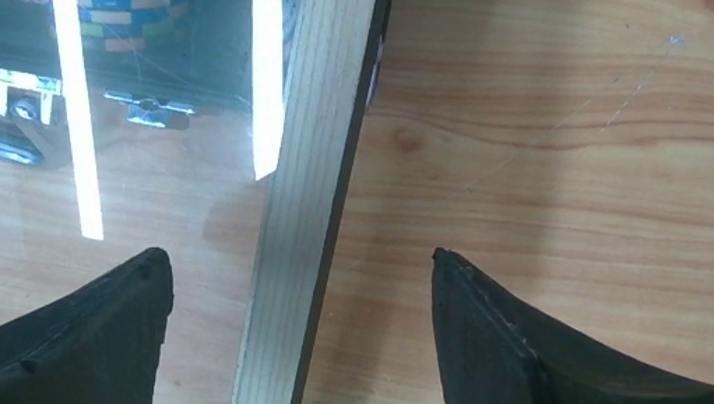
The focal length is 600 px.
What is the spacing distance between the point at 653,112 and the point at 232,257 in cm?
14.1

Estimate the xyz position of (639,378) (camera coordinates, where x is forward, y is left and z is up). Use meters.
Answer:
(0.072, -0.033, -0.021)

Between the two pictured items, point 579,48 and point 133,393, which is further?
point 579,48

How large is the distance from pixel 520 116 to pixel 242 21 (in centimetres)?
8.8

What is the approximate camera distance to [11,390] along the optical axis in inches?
2.86

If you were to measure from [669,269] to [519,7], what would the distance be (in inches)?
3.62

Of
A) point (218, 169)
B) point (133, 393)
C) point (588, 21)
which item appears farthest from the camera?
point (218, 169)

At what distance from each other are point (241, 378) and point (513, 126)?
11.0cm

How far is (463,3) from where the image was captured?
184 millimetres

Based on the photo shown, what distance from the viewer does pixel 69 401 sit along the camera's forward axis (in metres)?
0.089

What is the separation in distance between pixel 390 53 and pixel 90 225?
0.403 feet

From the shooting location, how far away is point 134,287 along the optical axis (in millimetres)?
118

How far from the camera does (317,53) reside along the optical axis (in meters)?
0.128

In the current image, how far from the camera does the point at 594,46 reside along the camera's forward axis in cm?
18.2

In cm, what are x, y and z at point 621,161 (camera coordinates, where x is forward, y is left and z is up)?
(18.6, -7.9, 1.2)

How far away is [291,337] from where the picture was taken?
0.144 meters

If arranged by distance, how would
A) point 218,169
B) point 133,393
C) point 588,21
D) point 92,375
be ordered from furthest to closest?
point 218,169
point 588,21
point 133,393
point 92,375

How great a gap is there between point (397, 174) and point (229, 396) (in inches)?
3.96

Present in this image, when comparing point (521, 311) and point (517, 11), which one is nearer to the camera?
point (521, 311)

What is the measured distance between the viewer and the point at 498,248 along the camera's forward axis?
0.638 feet

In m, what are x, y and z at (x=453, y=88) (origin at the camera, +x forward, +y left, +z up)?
(0.189, -0.030, 0.035)

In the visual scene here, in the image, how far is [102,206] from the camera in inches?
8.27

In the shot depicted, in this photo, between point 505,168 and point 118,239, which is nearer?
point 505,168
